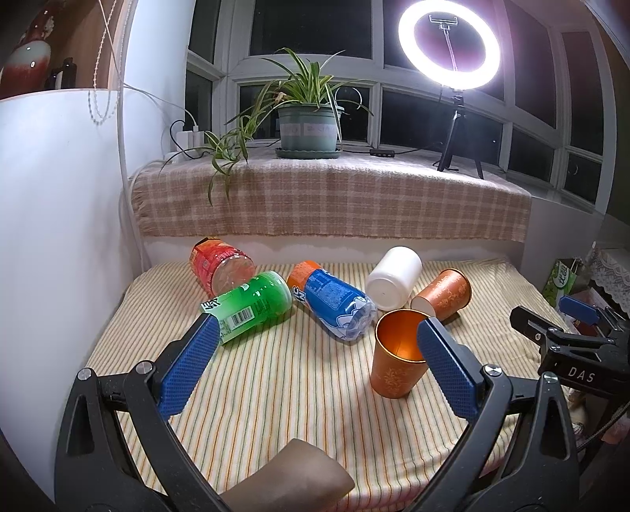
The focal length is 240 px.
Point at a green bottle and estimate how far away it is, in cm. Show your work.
Pixel: (263, 297)
Edges: (238, 286), (257, 324)
Span in the image = √((257 - 238)² + (324 - 286)²) = 42 px
Physical span ≈ 5.5 cm
Distance = focal length × physical span / span in the image = 240 × 5.5 / 42 = 31.4 cm
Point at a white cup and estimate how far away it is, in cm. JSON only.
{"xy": [390, 283], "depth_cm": 32.8}
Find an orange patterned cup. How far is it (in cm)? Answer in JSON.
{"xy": [399, 365], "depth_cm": 18.7}
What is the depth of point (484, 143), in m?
1.137
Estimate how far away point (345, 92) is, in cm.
102.1
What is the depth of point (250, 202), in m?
0.413
